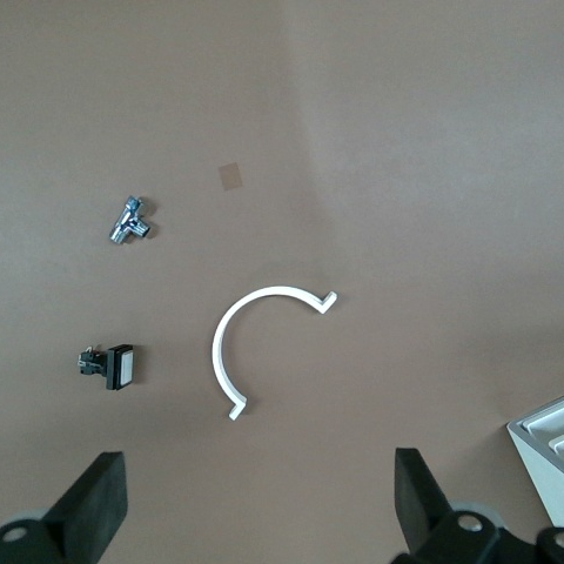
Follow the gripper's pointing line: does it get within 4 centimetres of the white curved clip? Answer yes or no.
Yes.
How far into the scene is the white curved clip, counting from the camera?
55.9 centimetres.
